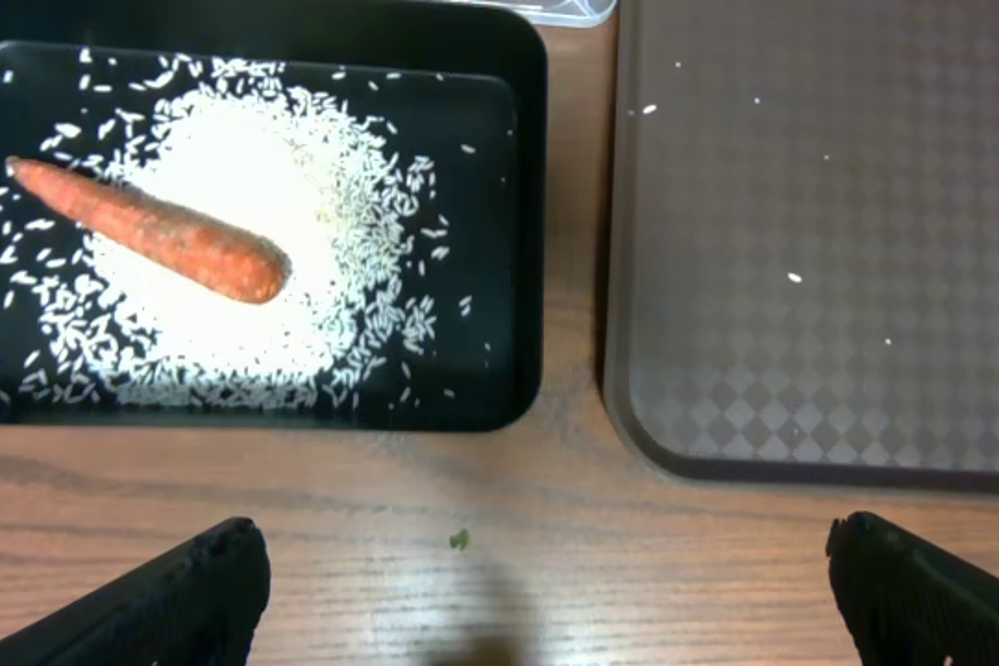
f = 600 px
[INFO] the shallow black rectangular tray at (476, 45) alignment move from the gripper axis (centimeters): 3.2 to the left / 7.0 up
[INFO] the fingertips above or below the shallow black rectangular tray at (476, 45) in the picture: below
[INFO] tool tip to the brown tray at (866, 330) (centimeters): 26.7
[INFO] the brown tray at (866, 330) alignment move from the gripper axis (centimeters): 16.3 to the right / 5.9 down
